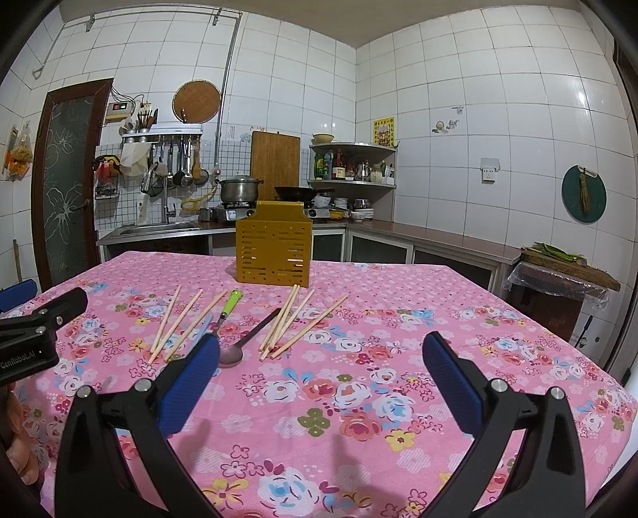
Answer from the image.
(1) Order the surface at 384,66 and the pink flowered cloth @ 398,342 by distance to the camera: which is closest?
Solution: the pink flowered cloth @ 398,342
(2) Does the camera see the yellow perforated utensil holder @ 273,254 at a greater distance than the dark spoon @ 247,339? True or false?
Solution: True
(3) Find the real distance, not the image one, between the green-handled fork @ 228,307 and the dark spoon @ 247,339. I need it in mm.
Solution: About 96 mm, straight-line.
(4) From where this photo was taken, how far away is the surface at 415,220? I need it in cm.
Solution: I'd estimate 186.1 cm.
